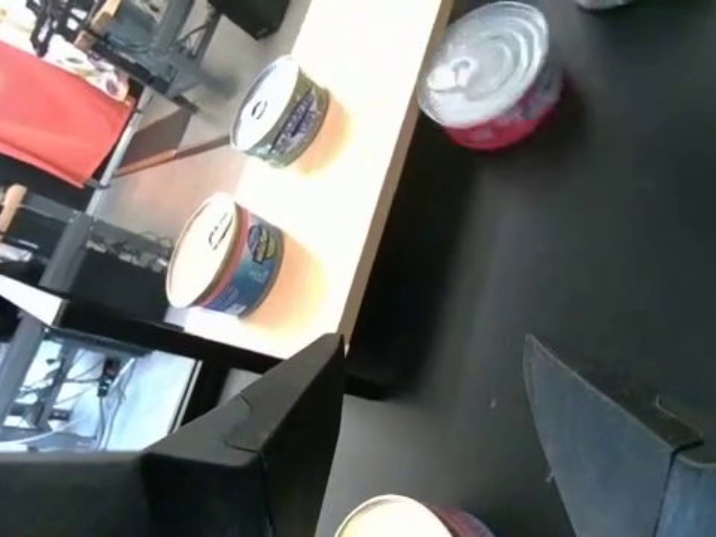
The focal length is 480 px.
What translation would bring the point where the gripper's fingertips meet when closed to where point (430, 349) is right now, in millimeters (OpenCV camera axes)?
(24, 29, 178)

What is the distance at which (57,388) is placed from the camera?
2.891 meters

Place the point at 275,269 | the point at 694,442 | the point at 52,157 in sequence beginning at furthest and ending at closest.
1. the point at 52,157
2. the point at 275,269
3. the point at 694,442

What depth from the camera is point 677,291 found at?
0.655 ft

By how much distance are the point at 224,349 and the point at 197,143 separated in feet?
10.868

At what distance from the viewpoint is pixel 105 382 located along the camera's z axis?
2877mm

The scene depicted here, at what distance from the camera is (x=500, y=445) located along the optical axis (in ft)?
0.767

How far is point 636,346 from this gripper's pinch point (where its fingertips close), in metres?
0.143

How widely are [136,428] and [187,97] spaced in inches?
95.33

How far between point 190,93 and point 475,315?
3.913 m

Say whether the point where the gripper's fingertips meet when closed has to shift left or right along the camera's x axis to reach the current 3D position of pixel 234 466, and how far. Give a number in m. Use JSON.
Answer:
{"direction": "left", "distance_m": 0.033}

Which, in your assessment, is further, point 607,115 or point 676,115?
point 607,115

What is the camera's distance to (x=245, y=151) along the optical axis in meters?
0.390

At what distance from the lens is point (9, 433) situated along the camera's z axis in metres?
2.748

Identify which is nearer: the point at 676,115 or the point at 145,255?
the point at 676,115

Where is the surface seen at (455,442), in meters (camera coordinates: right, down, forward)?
(0.052, 0.093, 0.253)

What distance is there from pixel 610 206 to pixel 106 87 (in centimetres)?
481.7

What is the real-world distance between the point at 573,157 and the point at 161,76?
3.770 meters

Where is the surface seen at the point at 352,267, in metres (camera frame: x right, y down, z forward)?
(-0.003, 0.000, 0.296)

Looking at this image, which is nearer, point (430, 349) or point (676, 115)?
point (676, 115)

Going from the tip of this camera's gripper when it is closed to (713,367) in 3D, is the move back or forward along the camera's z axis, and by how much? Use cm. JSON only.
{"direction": "forward", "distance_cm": 7.2}

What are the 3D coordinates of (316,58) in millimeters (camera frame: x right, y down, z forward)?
(-36, -191, 444)

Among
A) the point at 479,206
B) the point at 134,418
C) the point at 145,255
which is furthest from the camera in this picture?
the point at 145,255

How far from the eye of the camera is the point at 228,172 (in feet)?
8.930

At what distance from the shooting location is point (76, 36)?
3248 mm

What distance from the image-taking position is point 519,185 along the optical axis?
0.283m

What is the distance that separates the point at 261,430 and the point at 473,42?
29.7cm
